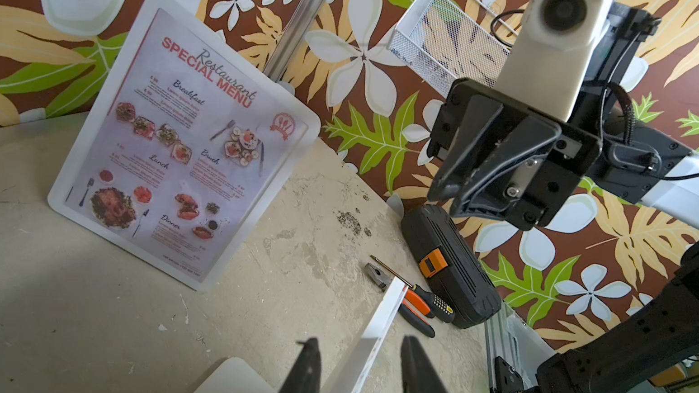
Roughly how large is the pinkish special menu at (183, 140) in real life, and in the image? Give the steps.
True span ≈ 19.8 cm
Edges: (120, 235), (234, 65)
Span in pixels = sqrt((234 - 120)^2 + (235 - 65)^2) = 205 px
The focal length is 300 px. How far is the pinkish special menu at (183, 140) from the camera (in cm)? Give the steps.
Depth = focal length * true span / span in pixels = 300 * 19.8 / 205 = 29.0 cm
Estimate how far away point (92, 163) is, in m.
0.28
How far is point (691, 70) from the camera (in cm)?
52.4
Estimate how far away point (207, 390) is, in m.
0.28
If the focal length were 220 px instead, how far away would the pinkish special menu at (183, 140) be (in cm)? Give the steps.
Depth = focal length * true span / span in pixels = 220 * 19.8 / 205 = 21.2 cm
